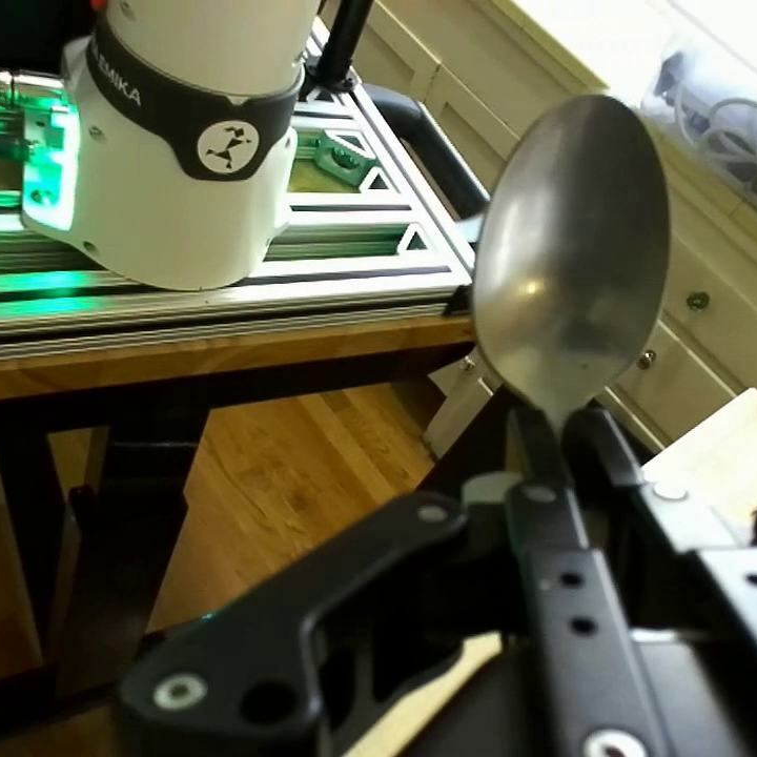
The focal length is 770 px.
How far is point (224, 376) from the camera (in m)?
0.58
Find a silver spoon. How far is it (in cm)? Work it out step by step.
Pixel: (574, 243)
Edges: (541, 410), (608, 97)
Size in pixels = √((608 − 541)² + (410 − 97)²) = 320 px
Real size ≈ 6.7 cm
Distance = focal length × real size / size in pixels = 770 × 6.7 / 320 = 16.1 cm
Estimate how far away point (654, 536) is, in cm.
11.7
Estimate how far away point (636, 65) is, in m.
1.26
